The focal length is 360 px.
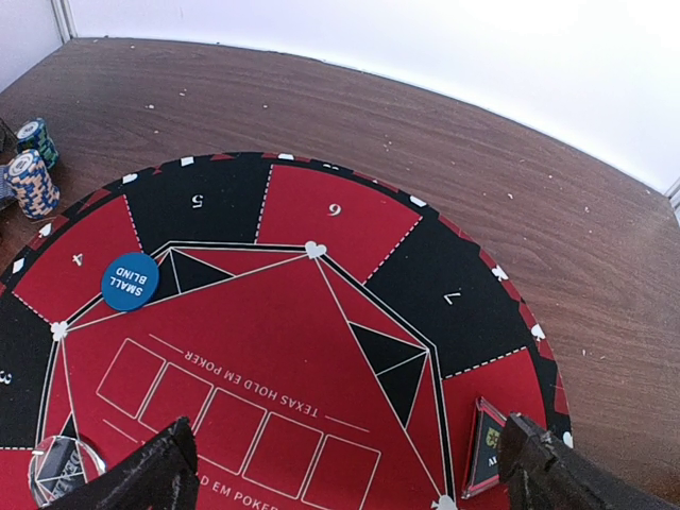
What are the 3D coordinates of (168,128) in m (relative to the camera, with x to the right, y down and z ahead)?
(-0.188, -0.132, 0.336)

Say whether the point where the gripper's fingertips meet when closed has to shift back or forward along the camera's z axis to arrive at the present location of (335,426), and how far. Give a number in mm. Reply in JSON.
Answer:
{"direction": "forward", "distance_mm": 111}

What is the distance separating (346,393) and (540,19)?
0.468 m

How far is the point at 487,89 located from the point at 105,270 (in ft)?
1.621

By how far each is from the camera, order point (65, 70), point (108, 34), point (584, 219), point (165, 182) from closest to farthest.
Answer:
1. point (165, 182)
2. point (584, 219)
3. point (65, 70)
4. point (108, 34)

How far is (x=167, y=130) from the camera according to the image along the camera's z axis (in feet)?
1.099

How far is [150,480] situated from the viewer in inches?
2.54

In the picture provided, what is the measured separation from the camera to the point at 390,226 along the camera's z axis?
0.295 meters

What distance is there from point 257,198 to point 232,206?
0.023 metres

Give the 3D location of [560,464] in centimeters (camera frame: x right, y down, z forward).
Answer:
(4.8, 4.8, 6.1)

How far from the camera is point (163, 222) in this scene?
0.268 metres

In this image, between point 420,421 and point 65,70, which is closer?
point 420,421

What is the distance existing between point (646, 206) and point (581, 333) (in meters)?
0.296

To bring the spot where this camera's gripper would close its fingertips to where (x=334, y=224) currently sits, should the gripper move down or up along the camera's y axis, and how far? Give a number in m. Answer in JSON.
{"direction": "up", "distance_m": 0.076}

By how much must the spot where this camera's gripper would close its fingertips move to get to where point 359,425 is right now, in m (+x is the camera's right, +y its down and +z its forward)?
(0.007, 0.052, 0.113)

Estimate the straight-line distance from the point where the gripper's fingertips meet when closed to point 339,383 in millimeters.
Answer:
130

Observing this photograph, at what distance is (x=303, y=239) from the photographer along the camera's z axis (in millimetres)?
277

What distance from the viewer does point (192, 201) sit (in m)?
0.284

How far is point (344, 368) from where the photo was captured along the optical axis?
0.225 metres

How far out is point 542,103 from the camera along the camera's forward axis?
1.400ft

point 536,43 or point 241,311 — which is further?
point 536,43

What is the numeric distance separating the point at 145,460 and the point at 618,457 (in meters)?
0.325

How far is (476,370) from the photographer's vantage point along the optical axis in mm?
234

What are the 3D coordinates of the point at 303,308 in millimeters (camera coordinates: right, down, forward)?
(-29, 39, 245)

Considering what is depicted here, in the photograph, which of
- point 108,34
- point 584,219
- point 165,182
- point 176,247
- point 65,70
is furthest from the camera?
point 108,34

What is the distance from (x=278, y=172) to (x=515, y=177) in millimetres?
253

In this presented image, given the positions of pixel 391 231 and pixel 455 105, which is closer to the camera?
pixel 391 231
